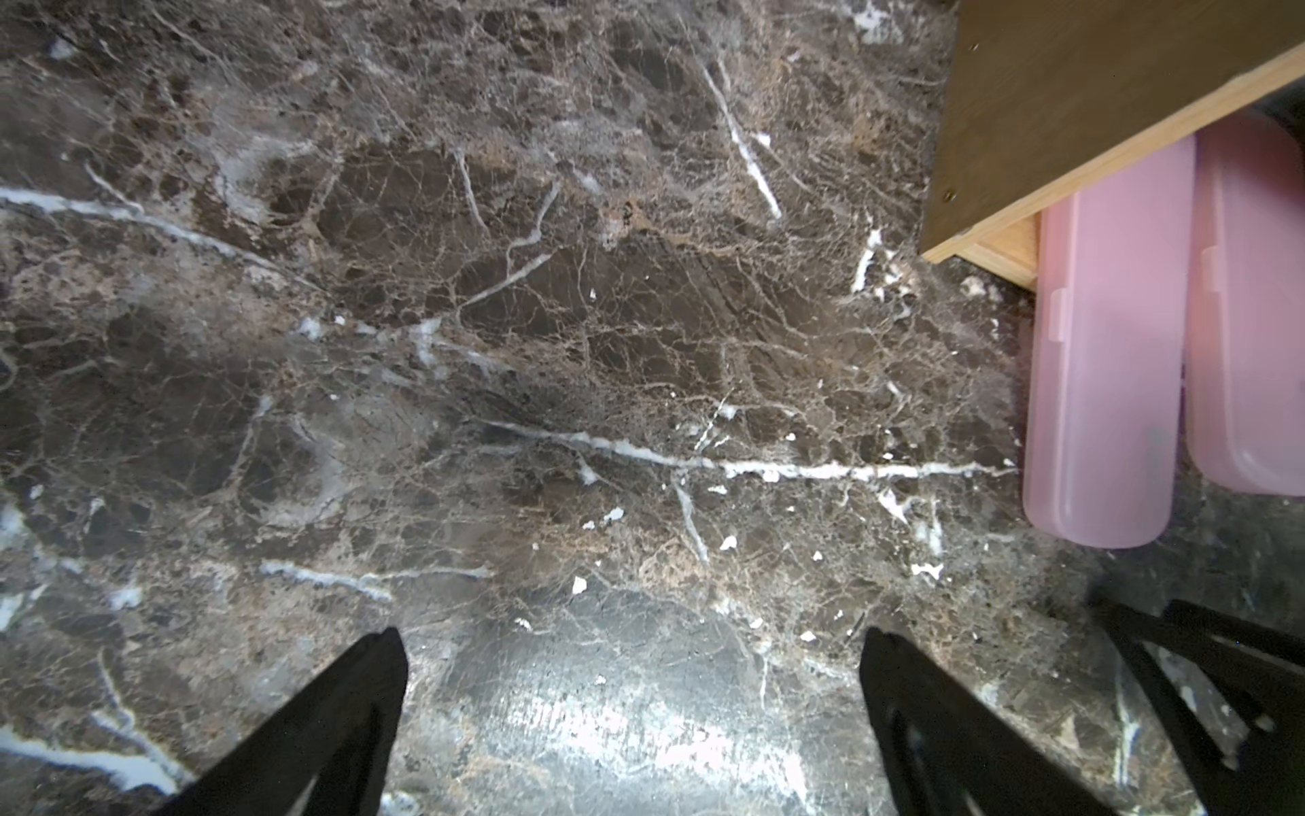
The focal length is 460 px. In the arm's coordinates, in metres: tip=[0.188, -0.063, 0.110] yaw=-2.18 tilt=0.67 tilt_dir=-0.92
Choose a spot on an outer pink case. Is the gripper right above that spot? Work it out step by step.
Outer pink case: pixel (1117, 233)
Spot straight below the gripper: (584, 565)
Error right in the image ≈ 0.250 m
Error up in the image ≈ 0.142 m
Image right, in the arm's axes = (cos(yaw), sin(yaw)) = (cos(-2.18), sin(-2.18)) = (-0.572, -0.820)
Image up, in the arm's axes = (-sin(yaw), cos(yaw)) = (0.820, -0.572)
Move = error right × image right + error up × image up = 0.250 × (-0.572, -0.820) + 0.142 × (0.820, -0.572) = (-0.027, -0.286) m
New position = tip + move = (0.188, -0.063) + (-0.027, -0.286) = (0.161, -0.349) m
Length of the move = √((-0.027)² + (-0.286)²) = 0.287 m
Lined up (within 0.02 m)? 0.287 ≥ 0.02, so no
